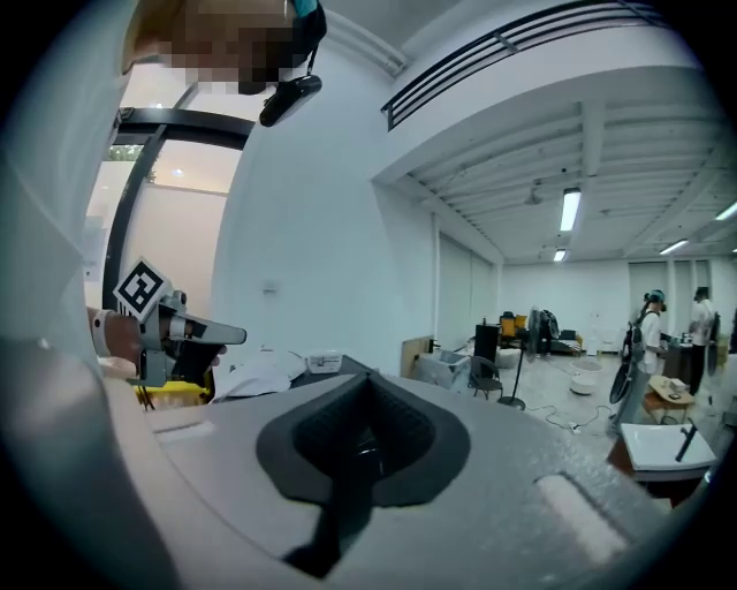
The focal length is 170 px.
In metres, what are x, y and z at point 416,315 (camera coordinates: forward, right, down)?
(1.987, 0.575, 0.293)

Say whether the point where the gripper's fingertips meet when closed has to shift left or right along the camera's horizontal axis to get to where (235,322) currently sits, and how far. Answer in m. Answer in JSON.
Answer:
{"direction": "left", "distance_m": 0.838}

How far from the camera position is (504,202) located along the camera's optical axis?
1.959 m

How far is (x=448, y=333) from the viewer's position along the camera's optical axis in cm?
278.7

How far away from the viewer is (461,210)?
2.432 meters

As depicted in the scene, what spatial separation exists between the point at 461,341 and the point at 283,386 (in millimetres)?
3452

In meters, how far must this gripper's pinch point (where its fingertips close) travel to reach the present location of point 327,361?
0.662

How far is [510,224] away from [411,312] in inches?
102.41

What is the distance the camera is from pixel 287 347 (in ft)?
3.763

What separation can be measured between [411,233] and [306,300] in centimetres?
141.8

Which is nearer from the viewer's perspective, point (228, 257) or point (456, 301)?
point (228, 257)

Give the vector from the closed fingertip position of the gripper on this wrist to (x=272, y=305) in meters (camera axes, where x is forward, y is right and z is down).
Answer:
(0.990, -0.639, 0.054)

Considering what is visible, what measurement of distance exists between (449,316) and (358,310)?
1988mm

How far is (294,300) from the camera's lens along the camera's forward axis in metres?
1.186

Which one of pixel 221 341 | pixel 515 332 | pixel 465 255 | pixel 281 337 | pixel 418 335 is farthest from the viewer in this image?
pixel 515 332

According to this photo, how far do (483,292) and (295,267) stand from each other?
14.220 feet

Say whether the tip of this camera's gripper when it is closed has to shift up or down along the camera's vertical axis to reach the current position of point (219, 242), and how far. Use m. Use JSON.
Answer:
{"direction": "up", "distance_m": 0.355}

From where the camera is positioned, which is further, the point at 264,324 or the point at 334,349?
the point at 334,349

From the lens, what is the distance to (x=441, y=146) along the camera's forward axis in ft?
3.534

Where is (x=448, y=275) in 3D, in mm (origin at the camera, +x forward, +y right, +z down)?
(2784, 1376, -242)

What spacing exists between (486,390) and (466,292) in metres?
2.063

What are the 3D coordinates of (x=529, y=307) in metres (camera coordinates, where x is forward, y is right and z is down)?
(3.659, 4.335, 0.453)

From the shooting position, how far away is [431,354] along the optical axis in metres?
2.011

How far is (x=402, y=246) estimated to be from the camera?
6.088ft

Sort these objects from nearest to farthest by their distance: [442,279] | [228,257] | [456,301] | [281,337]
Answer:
[228,257], [281,337], [442,279], [456,301]

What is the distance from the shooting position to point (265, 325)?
3.497 feet

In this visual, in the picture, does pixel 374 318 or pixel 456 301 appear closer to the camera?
pixel 374 318
